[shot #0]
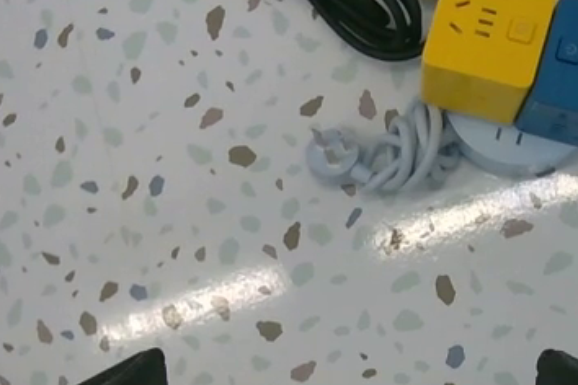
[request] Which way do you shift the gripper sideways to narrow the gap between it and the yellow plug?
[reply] right
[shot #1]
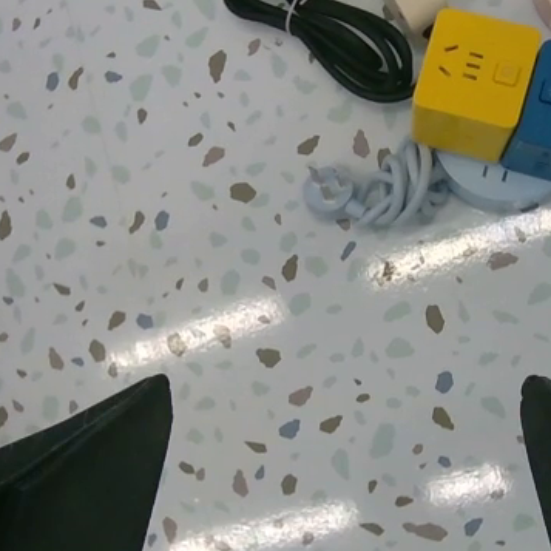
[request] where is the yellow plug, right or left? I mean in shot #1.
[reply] right
